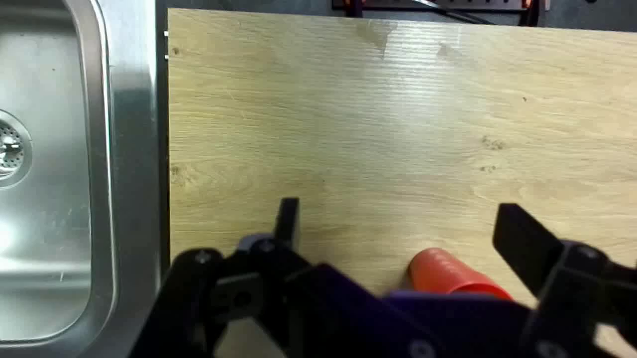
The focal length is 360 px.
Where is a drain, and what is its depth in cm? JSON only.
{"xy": [14, 135], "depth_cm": 52.3}
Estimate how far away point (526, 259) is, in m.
0.14
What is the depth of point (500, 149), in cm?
38.5
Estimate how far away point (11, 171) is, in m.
0.53
